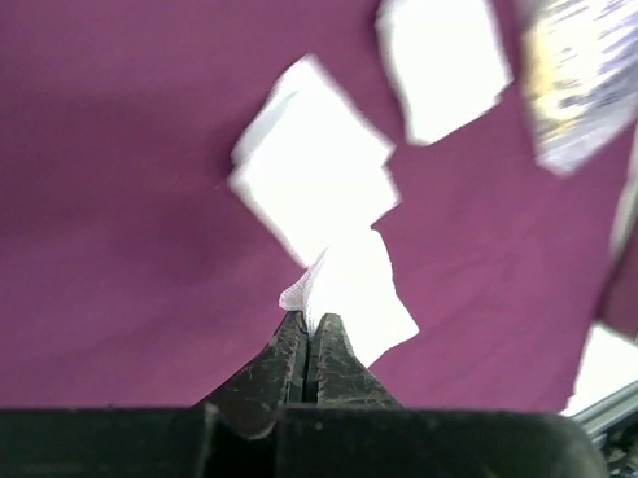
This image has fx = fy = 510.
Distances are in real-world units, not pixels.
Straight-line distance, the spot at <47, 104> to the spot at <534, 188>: 10.6in.
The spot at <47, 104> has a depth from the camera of 6.8in.
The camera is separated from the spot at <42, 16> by 6.5in.
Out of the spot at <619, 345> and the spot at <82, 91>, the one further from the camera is the spot at <619, 345>.
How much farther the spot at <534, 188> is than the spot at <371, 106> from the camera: 3.1in.
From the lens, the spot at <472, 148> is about 11.0in away.
